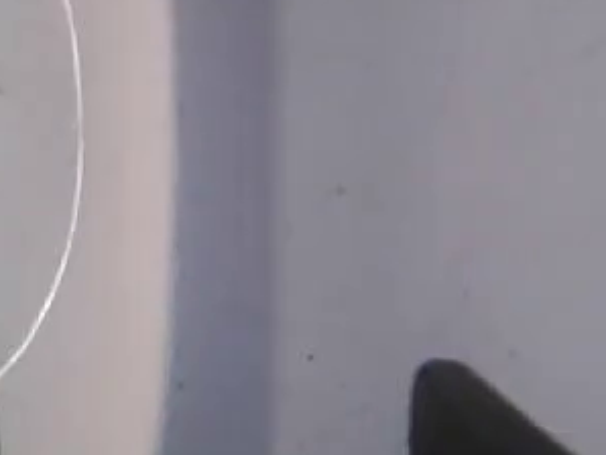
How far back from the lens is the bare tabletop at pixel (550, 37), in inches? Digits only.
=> 7.4
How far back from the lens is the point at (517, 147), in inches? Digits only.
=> 7.5
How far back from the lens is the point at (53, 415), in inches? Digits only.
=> 8.2
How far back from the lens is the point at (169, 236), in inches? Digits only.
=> 8.0
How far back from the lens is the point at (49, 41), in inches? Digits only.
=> 7.8
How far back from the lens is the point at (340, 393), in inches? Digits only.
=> 7.9
